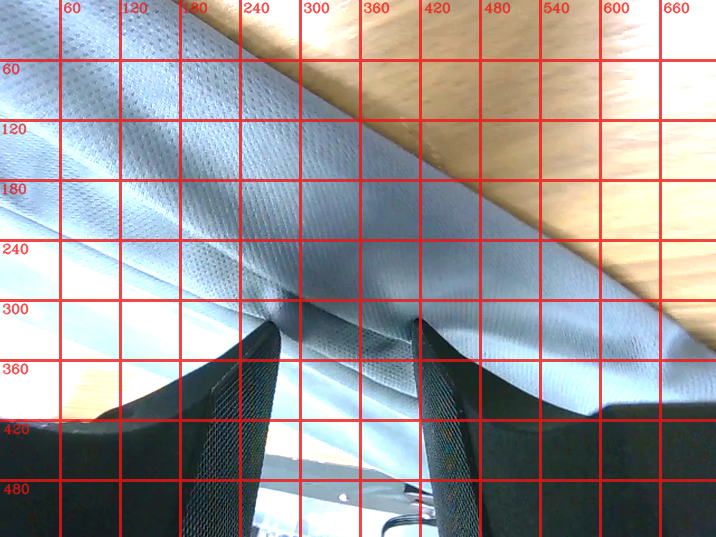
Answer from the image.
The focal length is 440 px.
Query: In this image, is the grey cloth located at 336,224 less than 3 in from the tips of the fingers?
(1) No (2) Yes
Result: (2) Yes
